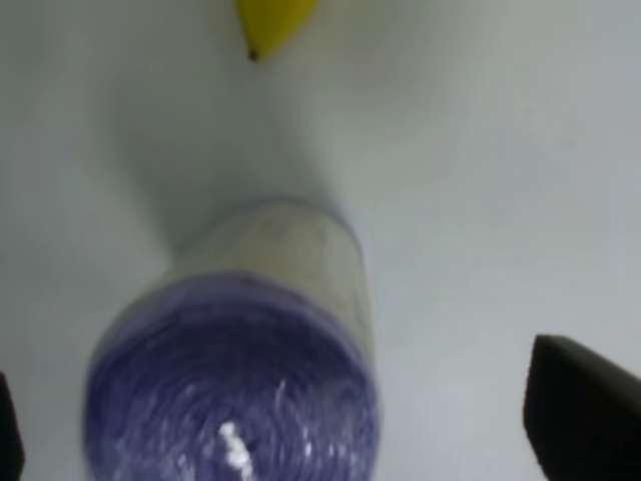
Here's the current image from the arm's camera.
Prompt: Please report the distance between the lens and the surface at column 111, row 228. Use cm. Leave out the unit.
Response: 23.7

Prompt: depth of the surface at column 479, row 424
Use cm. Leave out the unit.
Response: 25.5

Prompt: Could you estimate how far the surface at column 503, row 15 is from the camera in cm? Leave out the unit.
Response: 21.5

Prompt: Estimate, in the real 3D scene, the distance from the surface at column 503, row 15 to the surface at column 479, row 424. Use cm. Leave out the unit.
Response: 15.8

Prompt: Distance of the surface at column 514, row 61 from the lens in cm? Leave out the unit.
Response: 21.9

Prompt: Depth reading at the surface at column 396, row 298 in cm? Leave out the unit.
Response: 24.2

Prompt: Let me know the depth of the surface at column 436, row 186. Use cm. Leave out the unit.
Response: 23.1

